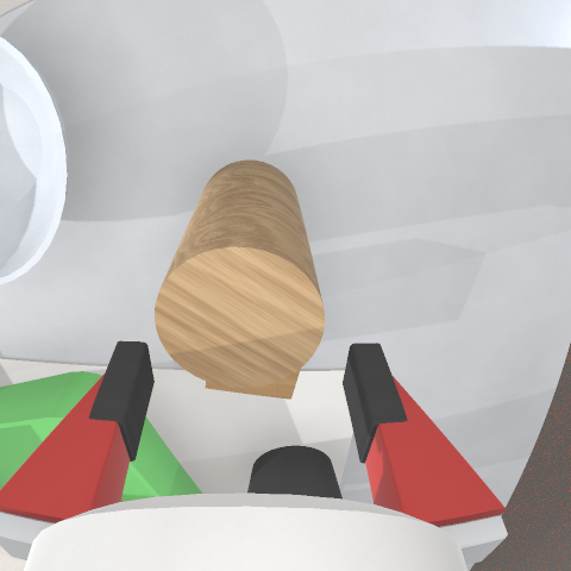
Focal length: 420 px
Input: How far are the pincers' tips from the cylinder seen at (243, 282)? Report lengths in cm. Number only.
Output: 3.6
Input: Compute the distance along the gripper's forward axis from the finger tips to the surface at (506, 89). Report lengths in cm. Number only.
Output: 7.7
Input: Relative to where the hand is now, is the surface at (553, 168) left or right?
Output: right
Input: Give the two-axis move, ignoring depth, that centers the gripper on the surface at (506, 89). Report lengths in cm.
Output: right by 11.4, then up by 8.4
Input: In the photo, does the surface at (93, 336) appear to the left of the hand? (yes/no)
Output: yes
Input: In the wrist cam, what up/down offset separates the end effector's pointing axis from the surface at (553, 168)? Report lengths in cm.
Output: up by 5.1
